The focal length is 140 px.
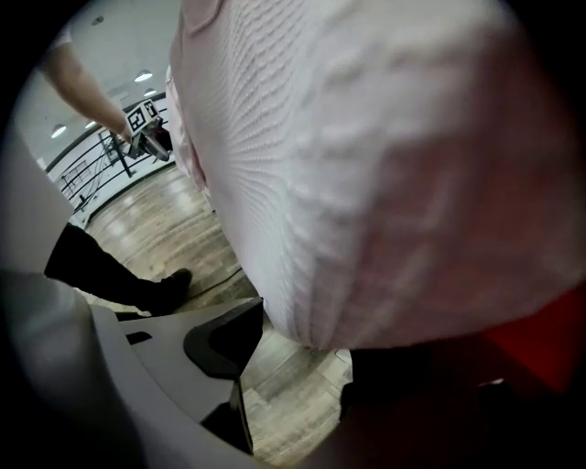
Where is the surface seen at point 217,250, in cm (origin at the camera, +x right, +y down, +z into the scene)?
(-45.6, 9.9, 70.6)

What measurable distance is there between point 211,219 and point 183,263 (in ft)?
1.133

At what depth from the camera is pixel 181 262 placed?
0.633 m

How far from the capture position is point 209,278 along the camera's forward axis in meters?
0.602

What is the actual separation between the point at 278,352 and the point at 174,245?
2.738 feet

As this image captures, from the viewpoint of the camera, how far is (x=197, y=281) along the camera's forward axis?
1.906 ft

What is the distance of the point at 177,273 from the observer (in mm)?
556

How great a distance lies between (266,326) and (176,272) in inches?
21.11

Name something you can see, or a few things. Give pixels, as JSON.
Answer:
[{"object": "hem", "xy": [311, 321]}]

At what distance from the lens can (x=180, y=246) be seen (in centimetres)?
69.2

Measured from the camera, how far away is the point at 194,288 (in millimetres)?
559

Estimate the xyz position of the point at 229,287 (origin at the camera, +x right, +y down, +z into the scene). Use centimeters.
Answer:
(-32.8, 25.6, 58.8)

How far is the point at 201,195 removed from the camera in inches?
40.22

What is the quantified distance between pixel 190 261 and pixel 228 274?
25.3cm

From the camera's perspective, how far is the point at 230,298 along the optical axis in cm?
55.5
